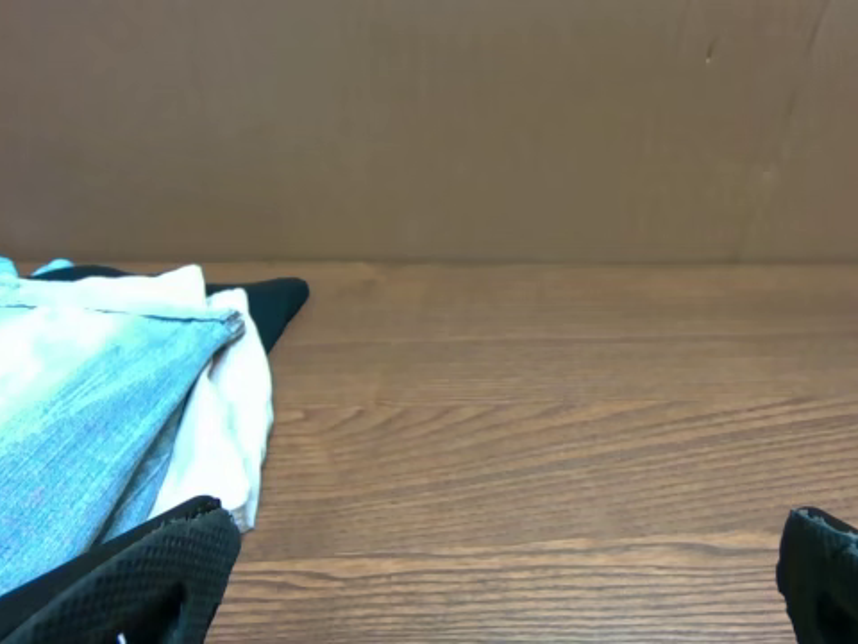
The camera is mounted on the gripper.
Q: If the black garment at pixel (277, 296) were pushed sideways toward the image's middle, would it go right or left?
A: right
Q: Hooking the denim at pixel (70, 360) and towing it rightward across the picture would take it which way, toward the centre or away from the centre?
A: toward the centre
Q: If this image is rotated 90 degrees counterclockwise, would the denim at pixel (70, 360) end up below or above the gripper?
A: below
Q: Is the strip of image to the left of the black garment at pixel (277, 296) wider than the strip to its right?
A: no
